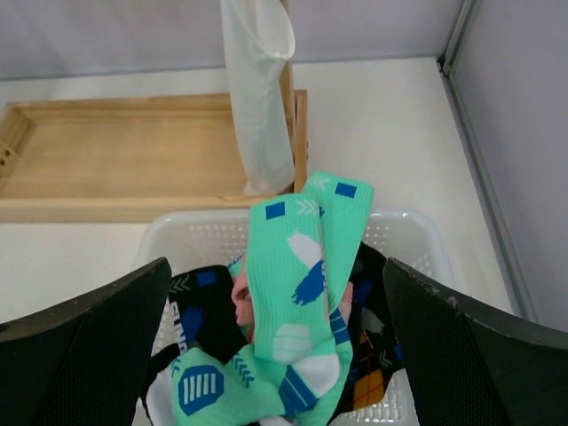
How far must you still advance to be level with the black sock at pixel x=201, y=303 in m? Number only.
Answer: 0.105
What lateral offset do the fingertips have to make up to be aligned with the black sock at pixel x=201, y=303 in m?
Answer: left: 0.093
